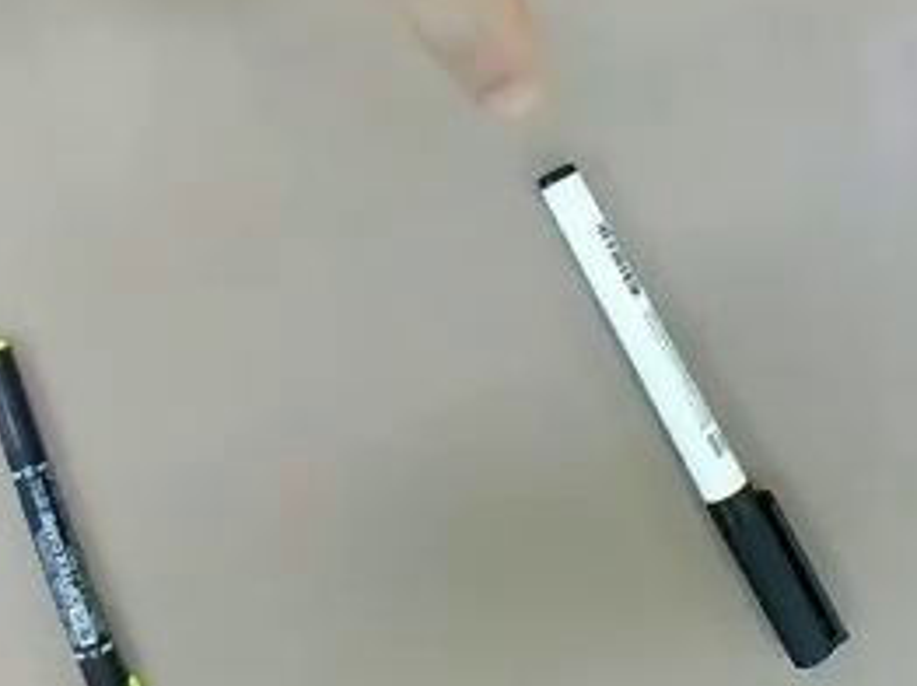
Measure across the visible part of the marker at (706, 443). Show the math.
True size ≈ 13.6 cm
Opposite edges: (556, 173), (825, 657)
Size in pixels = √((825 - 556)² + (657 - 173)²) = 554 px
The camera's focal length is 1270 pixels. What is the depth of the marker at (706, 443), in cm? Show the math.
Distance = focal length · true size / size in pixels = 1270 · 13.6 / 554 = 31.2 cm
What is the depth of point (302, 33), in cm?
29.1
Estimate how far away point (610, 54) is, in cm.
29.2
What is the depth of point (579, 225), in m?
0.296
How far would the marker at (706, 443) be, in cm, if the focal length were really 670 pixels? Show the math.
Distance = focal length · true size / size in pixels = 670 · 13.6 / 554 = 16.4 cm
